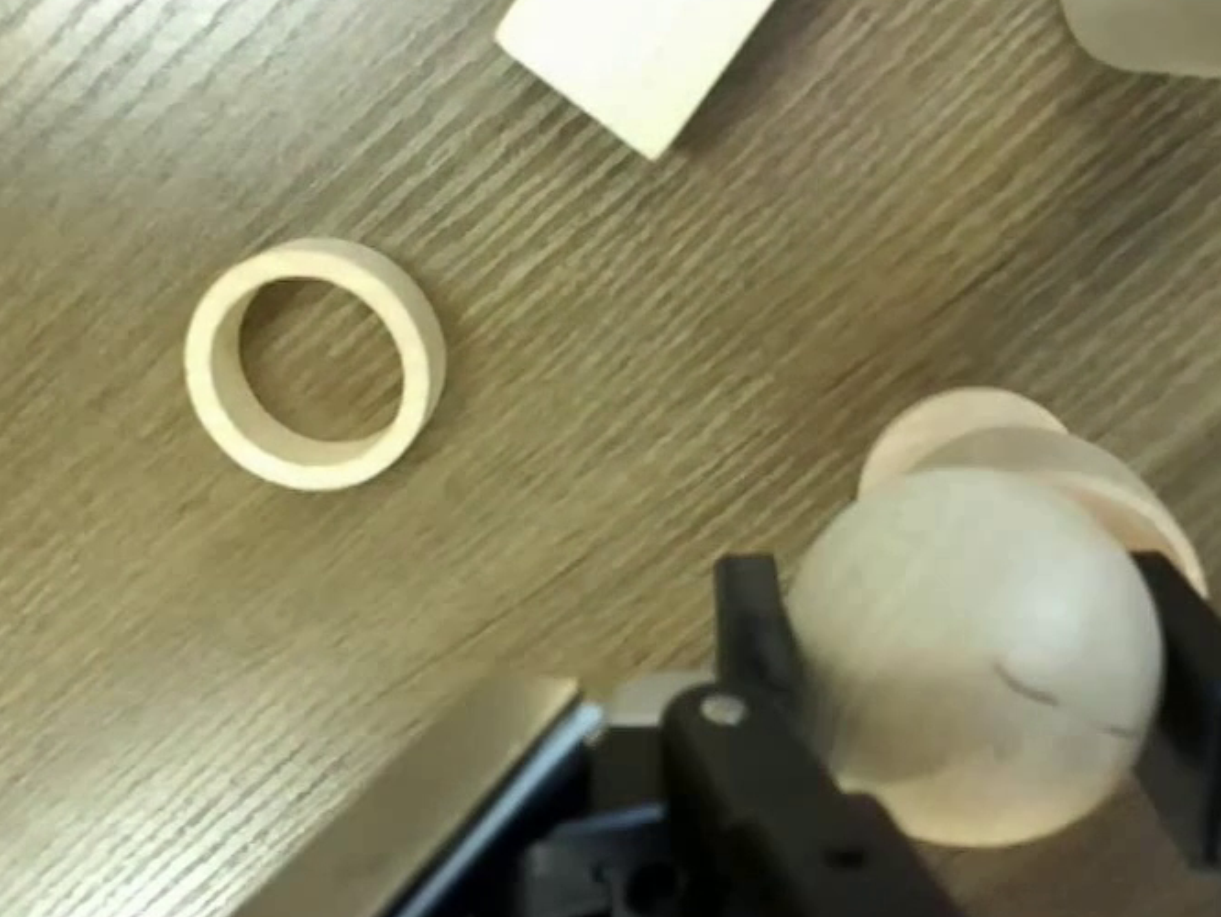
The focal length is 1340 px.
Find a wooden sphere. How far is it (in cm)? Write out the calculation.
Position in the image: (970, 607)
Opposite edges: (946, 469), (1014, 843)
Size in pixels = √((1014 - 946)² + (843 - 469)²) = 380 px
Physical size ≈ 4.1 cm
Distance from the camera = focal length × physical size / size in pixels = 1340 × 4.1 / 380 = 14.5 cm
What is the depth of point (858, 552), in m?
0.147
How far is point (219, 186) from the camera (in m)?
0.229
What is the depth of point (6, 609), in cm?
25.4
